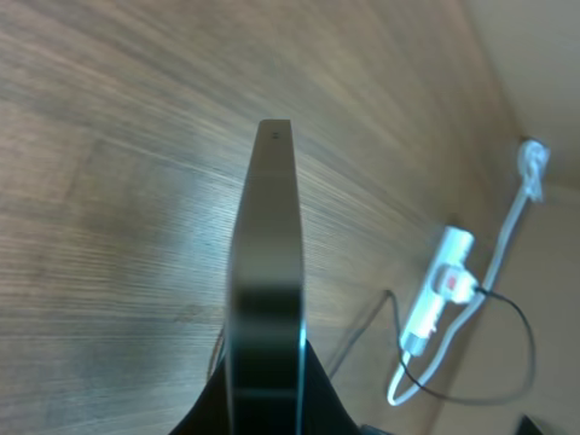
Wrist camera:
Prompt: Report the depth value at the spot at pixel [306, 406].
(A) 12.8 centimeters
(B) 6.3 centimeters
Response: B

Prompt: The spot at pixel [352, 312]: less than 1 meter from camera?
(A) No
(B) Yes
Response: B

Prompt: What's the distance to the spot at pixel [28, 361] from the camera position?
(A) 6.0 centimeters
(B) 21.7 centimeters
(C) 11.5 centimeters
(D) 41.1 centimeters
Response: B

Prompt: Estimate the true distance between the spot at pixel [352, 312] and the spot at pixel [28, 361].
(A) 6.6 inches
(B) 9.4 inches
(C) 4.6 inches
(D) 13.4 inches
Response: D

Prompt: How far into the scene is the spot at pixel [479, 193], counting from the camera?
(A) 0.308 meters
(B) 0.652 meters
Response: B

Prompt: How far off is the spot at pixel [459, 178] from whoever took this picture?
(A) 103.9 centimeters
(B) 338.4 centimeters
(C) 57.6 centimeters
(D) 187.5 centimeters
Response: C

